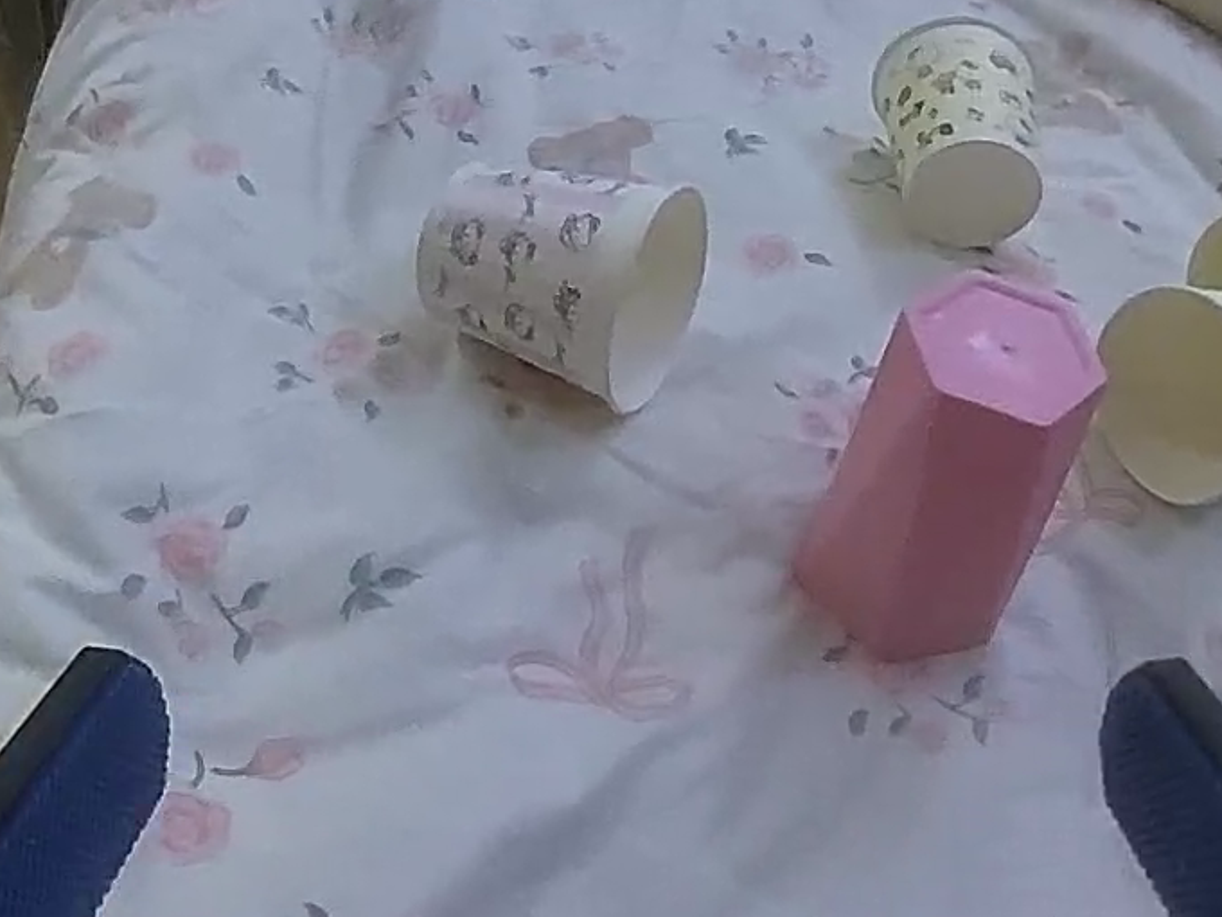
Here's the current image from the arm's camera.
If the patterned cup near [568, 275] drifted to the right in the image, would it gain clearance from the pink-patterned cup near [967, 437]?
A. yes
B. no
B

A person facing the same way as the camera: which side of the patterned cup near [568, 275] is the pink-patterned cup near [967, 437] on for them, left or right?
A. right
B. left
A

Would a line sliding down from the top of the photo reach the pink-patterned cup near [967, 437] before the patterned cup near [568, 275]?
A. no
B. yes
A

